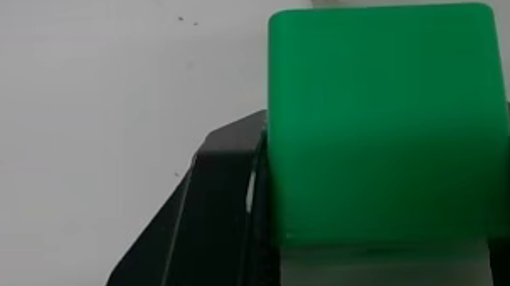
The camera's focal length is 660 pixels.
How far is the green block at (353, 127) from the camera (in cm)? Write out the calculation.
Real size ~ 2.7 cm
Opposite edges: (267, 131), (509, 122)
Size in pixels = sqrt((509 - 267)**2 + (131 - 122)**2) = 242 px
Depth = focal length * real size / size in pixels = 660 * 2.7 / 242 = 7.4 cm
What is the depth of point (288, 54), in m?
0.078
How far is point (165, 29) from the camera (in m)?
0.108
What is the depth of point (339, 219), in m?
0.071
